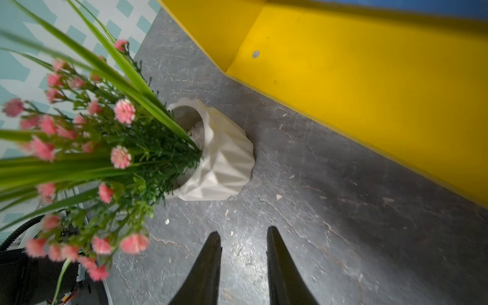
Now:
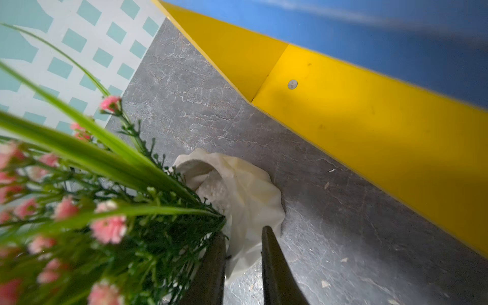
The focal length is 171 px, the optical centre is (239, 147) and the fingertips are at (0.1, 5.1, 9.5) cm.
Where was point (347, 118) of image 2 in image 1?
[293, 73]
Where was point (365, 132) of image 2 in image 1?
[305, 81]
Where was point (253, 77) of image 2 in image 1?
[225, 50]
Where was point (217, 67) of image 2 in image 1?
[198, 43]
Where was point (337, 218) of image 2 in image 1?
[287, 148]
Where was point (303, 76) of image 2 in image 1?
[263, 46]
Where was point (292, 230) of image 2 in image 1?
[257, 164]
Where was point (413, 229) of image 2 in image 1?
[336, 145]
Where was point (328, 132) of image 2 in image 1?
[280, 85]
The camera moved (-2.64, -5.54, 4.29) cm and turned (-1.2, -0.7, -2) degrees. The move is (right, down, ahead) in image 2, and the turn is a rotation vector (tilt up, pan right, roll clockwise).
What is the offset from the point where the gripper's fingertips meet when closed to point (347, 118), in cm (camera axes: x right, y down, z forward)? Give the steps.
Match in image 1: (293, 73)
Lens distortion: small
With the camera's turn undone = (293, 73) rotated by (1.2, 0.7, 2) degrees = (298, 70)
Shift in x = 298 − 347 = -49 px
Pixels from centre = 298 − 239 = 59 px
Depth = (focal length × move right − pixels from centre × move ahead) / shift = (171 × (-2.64) − 59 × 4.29) / (-49) = (-451.44 − 253.11) / (-49) = -704.55 / (-49) = 14.4 cm
Right of the camera ≈ 9.0 cm
Down from the camera ≈ -2.3 cm
Offset = (right, down, depth) − fingertips = (9.0, -2.3, 14.4) − (0.1, 5.1, 9.5) = (8.9, -7.4, 4.9) cm
Would the fingertips close on that exact spot? no
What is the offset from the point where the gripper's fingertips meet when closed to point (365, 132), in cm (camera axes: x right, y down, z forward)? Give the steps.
Match in image 1: (305, 81)
Lens distortion: small
With the camera's turn undone = (305, 81) rotated by (1.2, 0.7, 2) degrees = (310, 79)
Shift in x = 310 − 365 = -55 px
Pixels from centre = 310 − 239 = 71 px
Depth = (focal length × move right − pixels from centre × move ahead) / shift = (171 × (-2.64) − 71 × 4.29) / (-55) = (-451.44 − 304.59) / (-55) = -756.03 / (-55) = 13.7 cm
Right of the camera = (x − centre x) × depth / focal length = (365 − 239) × 13.7 / 171 = 10.1 cm
Down from the camera = (y − centre y) × depth / focal length = (132 − 147) × 13.7 / 171 = -1.2 cm
Offset = (right, down, depth) − fingertips = (10.1, -1.2, 13.7) − (0.1, 5.1, 9.5) = (10.0, -6.3, 4.2) cm
Would the fingertips close on that exact spot? no
